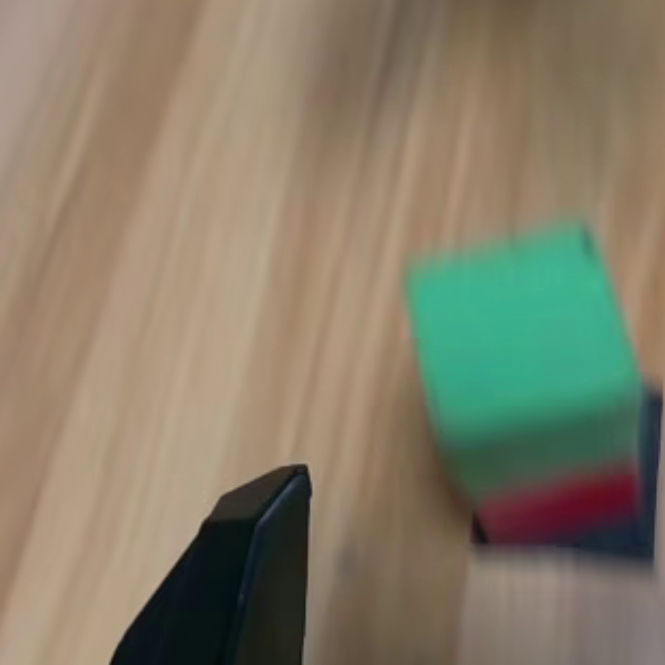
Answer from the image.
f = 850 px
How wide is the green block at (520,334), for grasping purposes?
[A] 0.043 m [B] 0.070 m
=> [A]
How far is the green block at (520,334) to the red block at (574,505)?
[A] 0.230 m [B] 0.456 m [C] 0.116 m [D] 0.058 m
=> [D]
